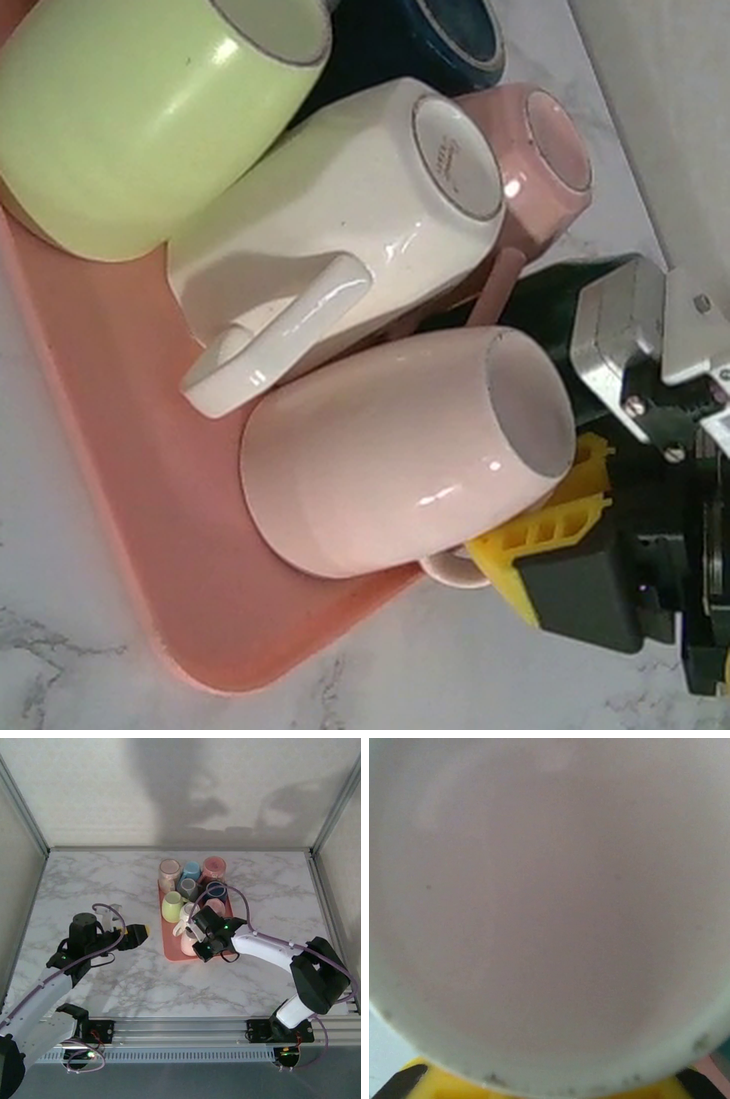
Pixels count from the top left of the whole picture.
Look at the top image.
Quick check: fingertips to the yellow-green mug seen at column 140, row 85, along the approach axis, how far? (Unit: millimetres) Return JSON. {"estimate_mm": 160}
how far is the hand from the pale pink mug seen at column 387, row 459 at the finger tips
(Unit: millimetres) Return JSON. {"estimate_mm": 158}
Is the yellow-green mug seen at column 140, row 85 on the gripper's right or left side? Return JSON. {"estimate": "left"}
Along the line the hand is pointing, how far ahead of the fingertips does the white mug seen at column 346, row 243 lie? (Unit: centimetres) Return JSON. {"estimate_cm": 16.1}
